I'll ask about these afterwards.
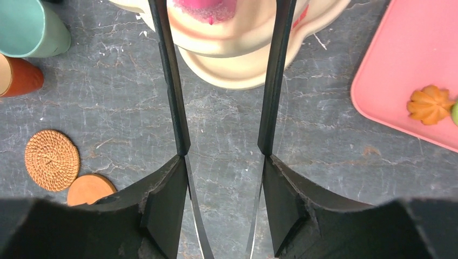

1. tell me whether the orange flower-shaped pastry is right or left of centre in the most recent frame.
Right
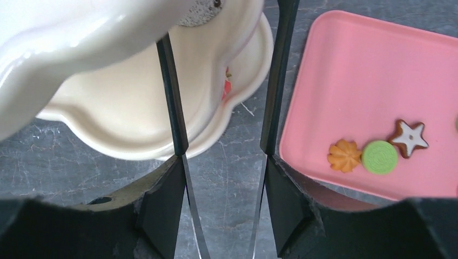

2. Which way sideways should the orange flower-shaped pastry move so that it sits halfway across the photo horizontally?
Left
